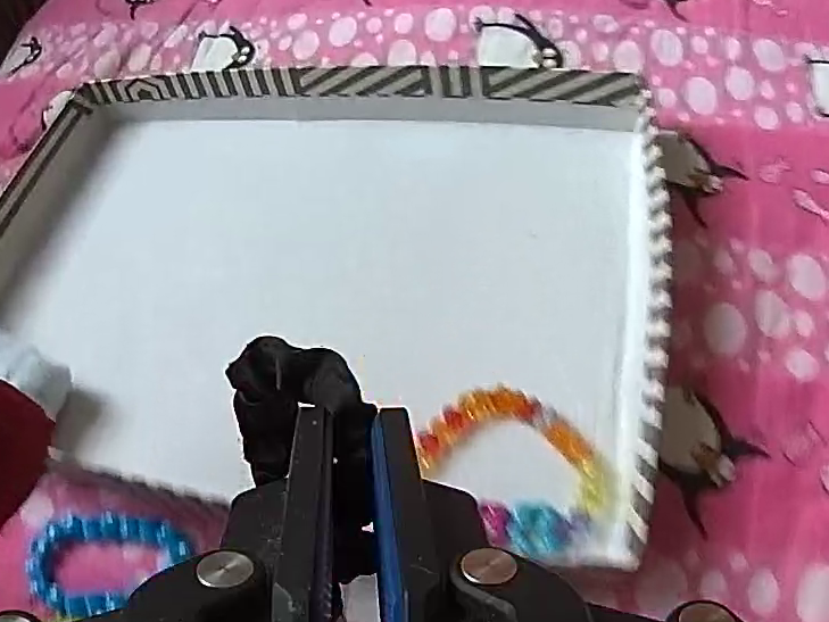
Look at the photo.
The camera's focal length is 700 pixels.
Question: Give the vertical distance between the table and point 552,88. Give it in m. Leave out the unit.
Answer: 0.021

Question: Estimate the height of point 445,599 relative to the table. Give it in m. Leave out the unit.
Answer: 0.161

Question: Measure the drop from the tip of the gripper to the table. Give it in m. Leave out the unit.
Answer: 0.124

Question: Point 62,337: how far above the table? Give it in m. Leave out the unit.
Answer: 0.000

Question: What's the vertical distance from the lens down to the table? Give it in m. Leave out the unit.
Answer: 0.246

